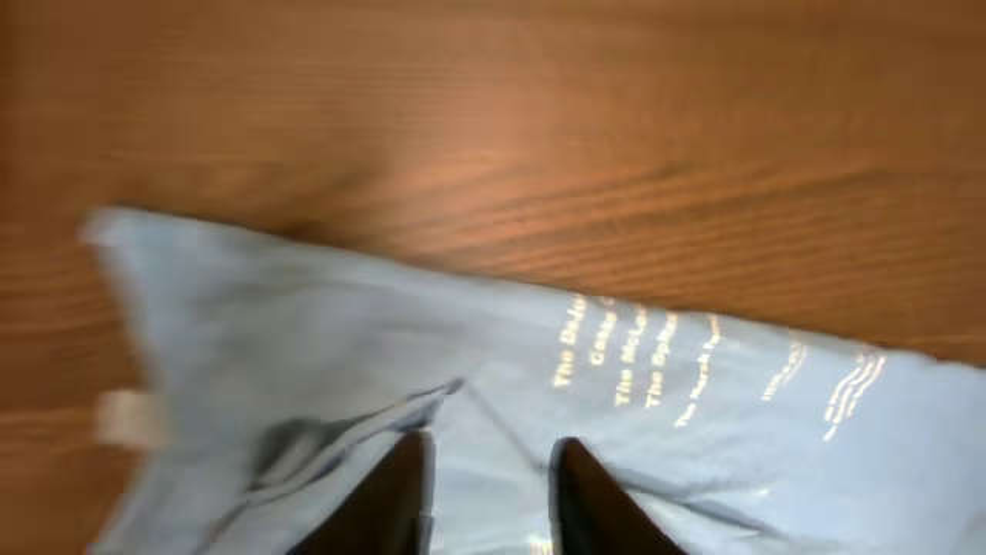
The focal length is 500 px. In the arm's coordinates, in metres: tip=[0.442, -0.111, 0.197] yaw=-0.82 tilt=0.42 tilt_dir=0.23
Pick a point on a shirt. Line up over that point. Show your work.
Shirt: at (462, 339)
Where the gripper would land: (419, 308)
Offset right in the image ≈ 0.025 m
Offset up in the image ≈ -0.020 m
Image right, in the arm's axes = (cos(yaw), sin(yaw)) = (cos(-0.82), sin(-0.82)) = (0.682, -0.731)
Image up, in the arm's axes = (-sin(yaw), cos(yaw)) = (0.731, 0.682)
Move = offset right × image right + offset up × image up = 0.025 × (0.682, -0.731) + (-0.020) × (0.731, 0.682) = (0.002, -0.032) m
New position = tip + move = (0.442, -0.111) + (0.002, -0.032) = (0.444, -0.143) m
Distance to move = √(0.002² + (-0.032)²) = 0.032 m
Lined up before the move (within 0.02 m)? 0.032 ≥ 0.02, so no
